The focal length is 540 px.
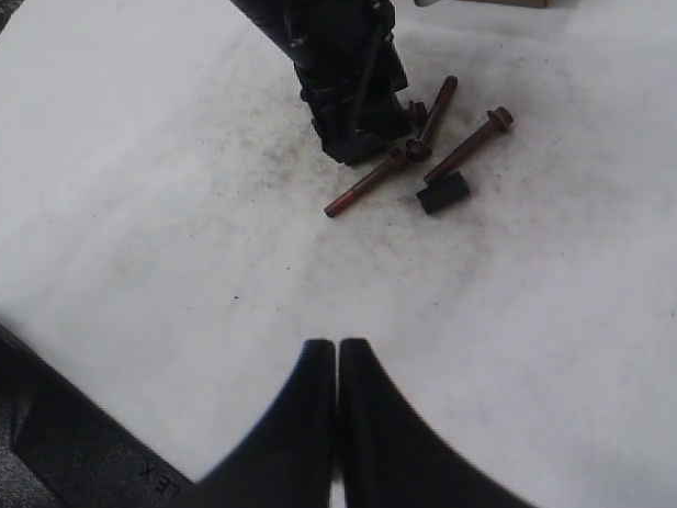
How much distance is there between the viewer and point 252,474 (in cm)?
7.0

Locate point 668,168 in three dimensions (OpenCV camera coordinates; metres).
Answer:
(0.207, -0.054, 0.339)

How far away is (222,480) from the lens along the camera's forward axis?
0.068m

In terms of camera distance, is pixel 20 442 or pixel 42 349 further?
pixel 42 349

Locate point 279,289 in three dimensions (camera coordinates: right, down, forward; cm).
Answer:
(-4.6, 2.7, 41.5)

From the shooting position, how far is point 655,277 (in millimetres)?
321

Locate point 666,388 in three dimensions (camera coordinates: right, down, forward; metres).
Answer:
(0.179, 0.074, 0.301)

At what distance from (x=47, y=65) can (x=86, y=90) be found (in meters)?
0.095

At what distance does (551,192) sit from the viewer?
14.24 inches

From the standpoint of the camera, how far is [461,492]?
2.58 inches

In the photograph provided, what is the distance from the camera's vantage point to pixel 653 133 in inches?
13.77

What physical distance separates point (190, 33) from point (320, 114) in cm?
30.3

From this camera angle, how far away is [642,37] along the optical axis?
14.74 inches

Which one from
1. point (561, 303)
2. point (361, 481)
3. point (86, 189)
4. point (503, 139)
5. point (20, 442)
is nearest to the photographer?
point (361, 481)

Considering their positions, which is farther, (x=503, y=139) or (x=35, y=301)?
(x=35, y=301)

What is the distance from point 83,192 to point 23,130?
0.154 m

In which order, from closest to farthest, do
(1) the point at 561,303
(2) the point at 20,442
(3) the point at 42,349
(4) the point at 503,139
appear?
(1) the point at 561,303, (4) the point at 503,139, (2) the point at 20,442, (3) the point at 42,349

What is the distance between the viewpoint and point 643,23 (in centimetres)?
37.7

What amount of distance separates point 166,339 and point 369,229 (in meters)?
0.187

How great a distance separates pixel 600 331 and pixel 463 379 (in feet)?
0.280

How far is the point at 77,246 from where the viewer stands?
51.4 cm

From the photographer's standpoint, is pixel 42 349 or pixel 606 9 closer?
pixel 606 9

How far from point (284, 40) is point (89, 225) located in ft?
1.013
